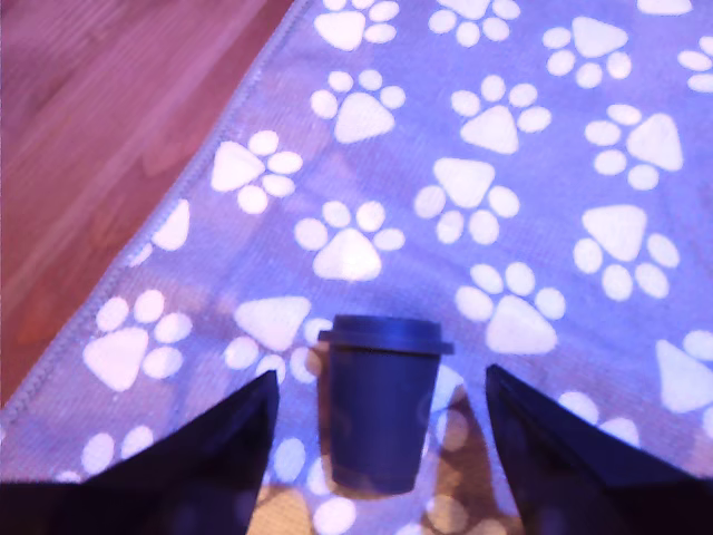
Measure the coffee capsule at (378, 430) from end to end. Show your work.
Real size ≈ 4.3 cm
Opposite edges: (375, 496), (385, 316)
Size in pixels = √((385 − 375)² + (496 − 316)²) = 180 px
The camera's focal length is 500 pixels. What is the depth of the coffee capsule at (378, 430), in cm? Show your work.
Distance = focal length × real size / size in pixels = 500 × 4.3 / 180 = 11.9 cm
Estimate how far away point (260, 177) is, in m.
0.172
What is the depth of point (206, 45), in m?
0.197
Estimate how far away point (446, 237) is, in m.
0.161
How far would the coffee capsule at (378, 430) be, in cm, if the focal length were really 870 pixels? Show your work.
Distance = focal length × real size / size in pixels = 870 × 4.3 / 180 = 20.8 cm
